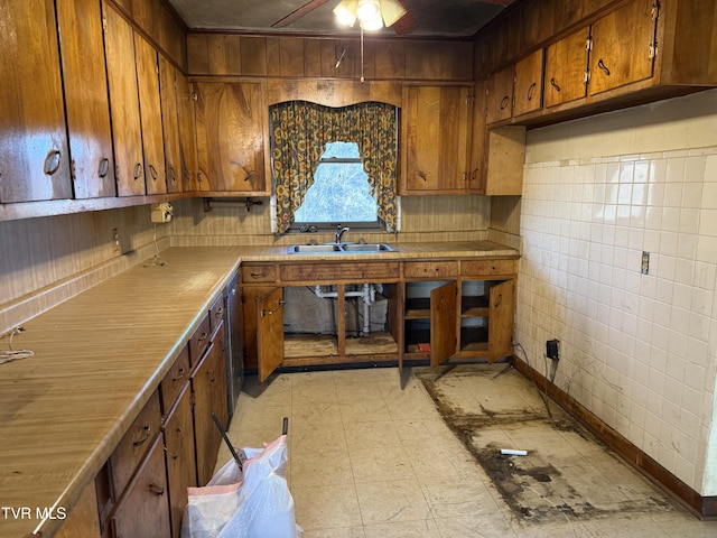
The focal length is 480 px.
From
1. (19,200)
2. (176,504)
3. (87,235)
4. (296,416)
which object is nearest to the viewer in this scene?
(19,200)

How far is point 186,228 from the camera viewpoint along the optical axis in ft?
12.6

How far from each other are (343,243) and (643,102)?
7.44ft

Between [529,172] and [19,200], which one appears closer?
[19,200]

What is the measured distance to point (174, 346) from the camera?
4.98 feet

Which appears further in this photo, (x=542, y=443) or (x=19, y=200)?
(x=542, y=443)

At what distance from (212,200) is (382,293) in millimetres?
1569

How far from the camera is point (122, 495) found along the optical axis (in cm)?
115

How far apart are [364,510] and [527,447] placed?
100 centimetres

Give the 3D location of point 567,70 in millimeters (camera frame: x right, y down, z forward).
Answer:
(1093, -1040, 2516)

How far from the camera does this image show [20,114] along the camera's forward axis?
128 centimetres

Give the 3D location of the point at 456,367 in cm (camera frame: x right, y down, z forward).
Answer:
(76, 76, 374)

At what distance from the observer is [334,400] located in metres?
3.16

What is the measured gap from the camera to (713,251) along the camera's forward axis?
76.5 inches

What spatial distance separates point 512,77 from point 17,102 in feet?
9.09

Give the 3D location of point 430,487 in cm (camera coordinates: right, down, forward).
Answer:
(34, 103, 226)

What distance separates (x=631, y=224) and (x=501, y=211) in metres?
1.57

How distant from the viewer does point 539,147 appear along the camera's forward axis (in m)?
3.35

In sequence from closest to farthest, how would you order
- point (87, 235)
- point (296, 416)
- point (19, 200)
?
1. point (19, 200)
2. point (87, 235)
3. point (296, 416)

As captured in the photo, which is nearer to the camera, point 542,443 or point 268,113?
point 542,443

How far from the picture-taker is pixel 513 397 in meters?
3.20

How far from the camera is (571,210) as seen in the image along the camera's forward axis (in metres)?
2.92

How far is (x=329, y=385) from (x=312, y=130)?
192 centimetres
